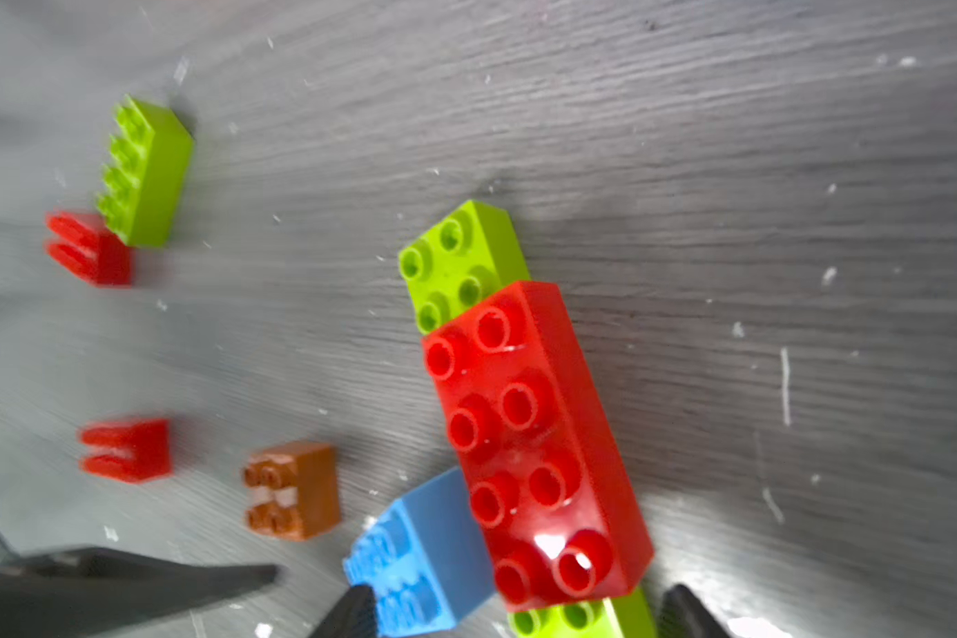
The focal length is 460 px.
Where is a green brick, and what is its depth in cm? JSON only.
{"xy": [465, 258], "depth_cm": 13.0}
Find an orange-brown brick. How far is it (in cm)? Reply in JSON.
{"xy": [290, 474], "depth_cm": 18.3}
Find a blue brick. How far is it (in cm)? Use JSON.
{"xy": [419, 557], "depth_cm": 11.4}
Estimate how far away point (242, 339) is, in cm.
23.2
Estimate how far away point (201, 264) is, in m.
0.250
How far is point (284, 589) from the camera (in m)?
0.225
